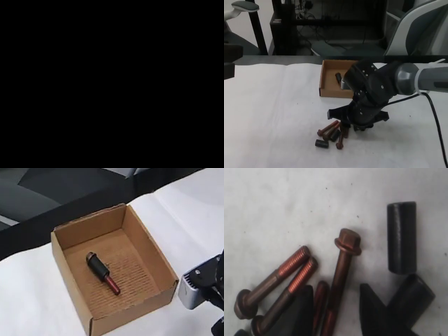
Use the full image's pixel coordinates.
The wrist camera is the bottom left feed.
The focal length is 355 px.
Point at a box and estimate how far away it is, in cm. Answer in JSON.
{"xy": [153, 297], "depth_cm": 48.6}
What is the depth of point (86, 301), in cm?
50.8
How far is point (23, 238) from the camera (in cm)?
59.7
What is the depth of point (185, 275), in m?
0.382
